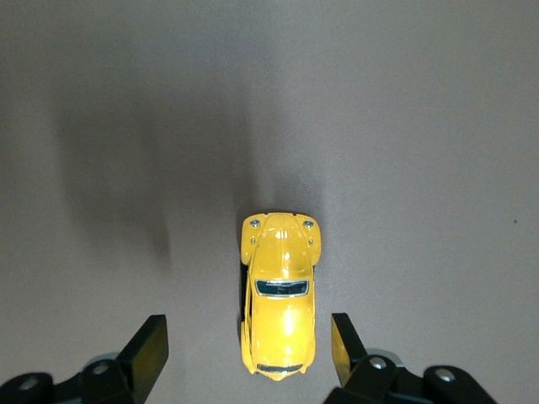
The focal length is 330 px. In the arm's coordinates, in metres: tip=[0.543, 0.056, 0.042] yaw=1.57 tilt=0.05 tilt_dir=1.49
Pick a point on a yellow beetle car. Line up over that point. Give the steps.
Yellow beetle car: pixel (281, 243)
Going straight down, the gripper lands at: (250, 310)
Error right in the picture ≈ 0.018 m
Error up in the picture ≈ 0.035 m
Picture right, in the arm's axes = (cos(yaw), sin(yaw)) = (cos(1.57), sin(1.57)) = (0.001, 1.000)
Picture up, in the arm's axes = (-sin(yaw), cos(yaw)) = (-1.000, 0.001)
Move = error right × picture right + error up × picture up = 0.018 × (0.001, 1.000) + 0.035 × (-1.000, 0.001) = (-0.035, 0.018) m
Target = tip + move = (0.543, 0.056) + (-0.035, 0.018) = (0.508, 0.074) m
Length of the move = √((-0.035)² + 0.018²) = 0.039 m
Lined up before the move (within 0.02 m)? 0.039 ≥ 0.02, so no
